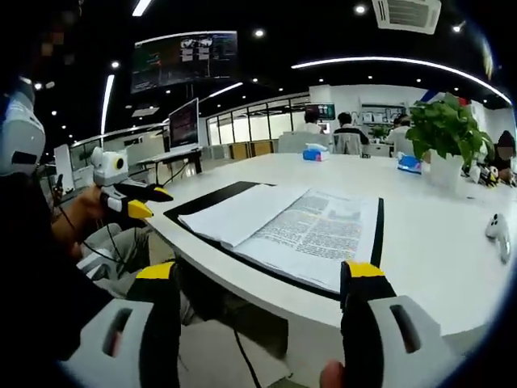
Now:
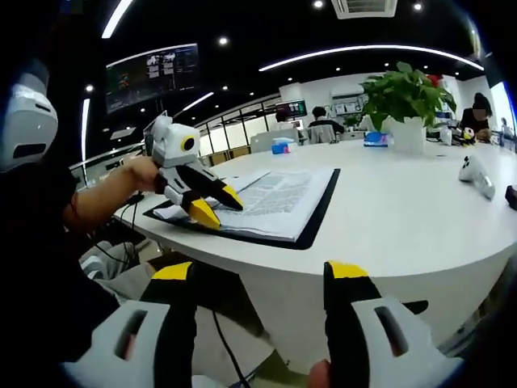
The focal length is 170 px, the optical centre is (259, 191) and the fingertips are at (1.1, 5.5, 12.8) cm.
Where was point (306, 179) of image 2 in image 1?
[355, 212]
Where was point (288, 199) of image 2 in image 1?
[345, 239]
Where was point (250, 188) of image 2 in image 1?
[296, 209]
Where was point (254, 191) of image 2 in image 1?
[301, 215]
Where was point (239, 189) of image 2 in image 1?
[284, 207]
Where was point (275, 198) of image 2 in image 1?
[328, 232]
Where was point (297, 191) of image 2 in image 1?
[351, 228]
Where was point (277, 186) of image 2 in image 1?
[325, 212]
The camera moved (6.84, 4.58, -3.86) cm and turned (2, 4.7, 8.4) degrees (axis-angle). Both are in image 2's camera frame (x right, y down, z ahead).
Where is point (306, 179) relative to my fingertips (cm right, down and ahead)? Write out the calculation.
Same point in image 1: (355, 212)
Lens distortion: too large to triangulate
Estimated depth: about 35.0 cm
Right of the camera: about 10.0 cm
Down from the camera: about -2.5 cm
Offset = (right, down, depth) - fingertips = (10.0, -2.5, 35.0) - (1.1, 5.5, 12.8) = (8.9, -8.0, 22.2) cm
Between the fingers? no
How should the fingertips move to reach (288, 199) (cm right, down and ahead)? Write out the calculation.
Same point in image 1: (345, 239)
Lens distortion: too large to triangulate
Estimated depth: about 27.1 cm
Right of the camera = (x - centre x) * depth / focal length = (288 - 259) * 27.1 / 170 = 4.6 cm
Down from the camera = (y - centre y) * depth / focal length = (199 - 191) * 27.1 / 170 = 1.3 cm
Offset = (right, down, depth) - fingertips = (4.6, 1.3, 27.1) - (1.1, 5.5, 12.8) = (3.5, -4.2, 14.3) cm
Between the fingers? no
